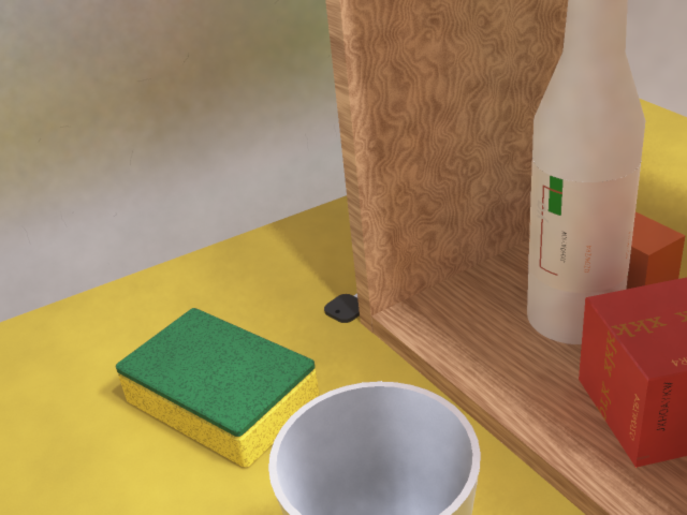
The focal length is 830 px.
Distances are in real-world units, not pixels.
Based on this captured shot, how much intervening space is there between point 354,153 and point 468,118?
87 millimetres

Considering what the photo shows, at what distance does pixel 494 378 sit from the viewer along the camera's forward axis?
19.49 inches

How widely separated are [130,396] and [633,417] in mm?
299

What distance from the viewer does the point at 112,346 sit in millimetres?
581

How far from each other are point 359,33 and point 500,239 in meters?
0.209

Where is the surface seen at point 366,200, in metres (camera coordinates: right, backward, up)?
(0.014, -0.509, 0.035)

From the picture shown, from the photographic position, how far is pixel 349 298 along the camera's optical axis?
0.594 metres

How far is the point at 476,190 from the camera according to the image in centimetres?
56.0

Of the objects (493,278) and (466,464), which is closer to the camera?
(466,464)

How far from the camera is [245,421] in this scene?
0.462 meters

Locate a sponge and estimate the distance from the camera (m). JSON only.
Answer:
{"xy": [218, 384], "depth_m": 0.489}

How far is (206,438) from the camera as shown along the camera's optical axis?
19.02 inches

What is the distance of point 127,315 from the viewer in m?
0.609

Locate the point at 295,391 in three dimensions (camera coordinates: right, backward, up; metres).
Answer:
(-0.028, -0.490, -0.079)

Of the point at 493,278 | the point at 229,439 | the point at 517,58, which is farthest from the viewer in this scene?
the point at 493,278

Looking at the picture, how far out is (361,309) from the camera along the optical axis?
0.565 metres

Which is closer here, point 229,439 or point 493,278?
point 229,439

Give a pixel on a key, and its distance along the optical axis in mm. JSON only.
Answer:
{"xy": [342, 308], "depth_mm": 585}

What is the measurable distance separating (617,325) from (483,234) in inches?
6.65
